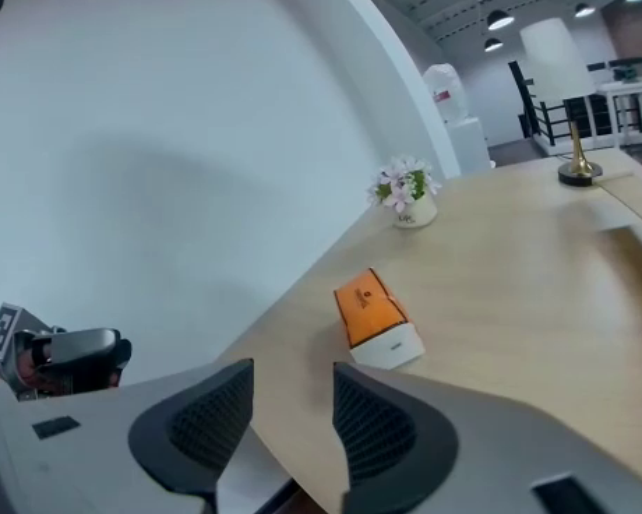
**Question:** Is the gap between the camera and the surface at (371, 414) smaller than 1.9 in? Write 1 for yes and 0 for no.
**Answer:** 0

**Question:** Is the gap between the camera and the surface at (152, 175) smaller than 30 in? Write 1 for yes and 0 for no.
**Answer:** 1

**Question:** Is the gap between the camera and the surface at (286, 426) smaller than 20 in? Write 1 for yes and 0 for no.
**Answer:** 1

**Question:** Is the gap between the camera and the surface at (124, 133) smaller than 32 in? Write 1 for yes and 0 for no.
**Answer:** 1

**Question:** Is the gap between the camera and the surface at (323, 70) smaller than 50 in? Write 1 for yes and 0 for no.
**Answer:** 1

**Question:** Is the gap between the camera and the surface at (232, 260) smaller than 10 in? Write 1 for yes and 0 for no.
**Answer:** 0

